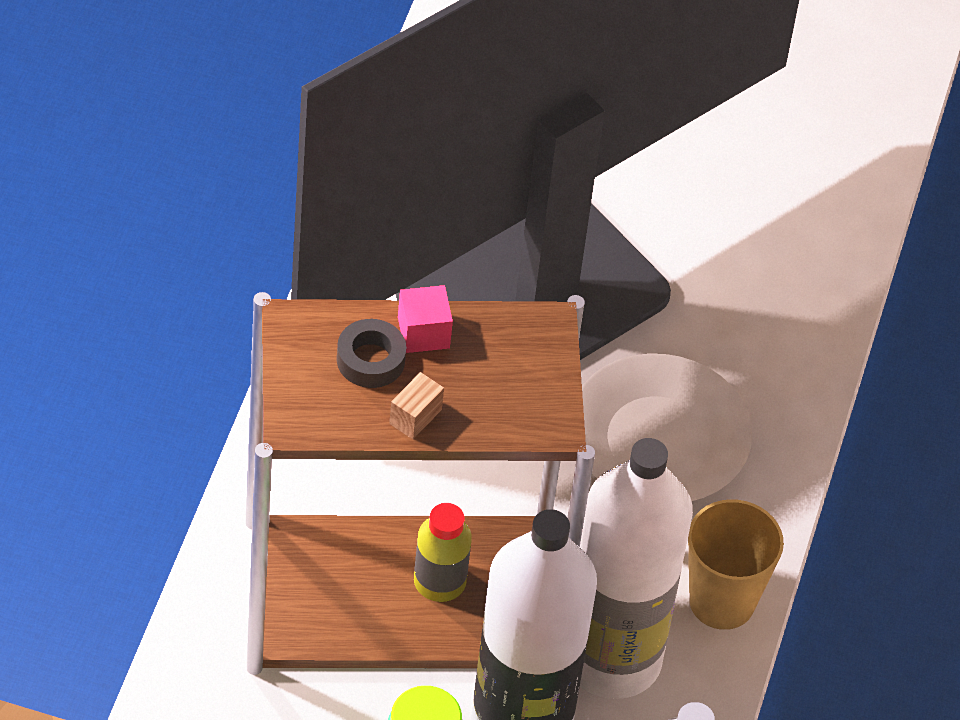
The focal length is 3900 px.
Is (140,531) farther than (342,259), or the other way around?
(140,531)

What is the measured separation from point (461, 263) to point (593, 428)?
0.219 metres

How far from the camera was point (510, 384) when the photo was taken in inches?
124.76

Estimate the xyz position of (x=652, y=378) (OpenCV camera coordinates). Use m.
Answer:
(0.158, 0.017, 3.579)

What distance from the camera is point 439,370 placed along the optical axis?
10.407 ft

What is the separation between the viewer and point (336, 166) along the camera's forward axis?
10.612 feet

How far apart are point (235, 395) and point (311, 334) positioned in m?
1.225

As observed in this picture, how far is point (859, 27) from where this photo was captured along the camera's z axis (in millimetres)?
3866

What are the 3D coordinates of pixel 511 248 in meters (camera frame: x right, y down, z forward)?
(0.030, -0.105, 3.659)

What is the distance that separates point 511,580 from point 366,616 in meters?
0.288

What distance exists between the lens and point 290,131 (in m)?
4.633

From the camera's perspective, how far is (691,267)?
367.3 cm

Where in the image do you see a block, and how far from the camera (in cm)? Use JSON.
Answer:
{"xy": [416, 405], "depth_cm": 311.2}

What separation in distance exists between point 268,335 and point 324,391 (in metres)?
0.071

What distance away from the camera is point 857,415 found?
444.5cm

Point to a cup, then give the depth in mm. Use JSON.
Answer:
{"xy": [731, 561], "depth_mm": 3452}

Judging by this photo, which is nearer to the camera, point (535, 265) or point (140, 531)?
point (535, 265)

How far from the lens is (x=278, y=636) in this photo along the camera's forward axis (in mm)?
3385
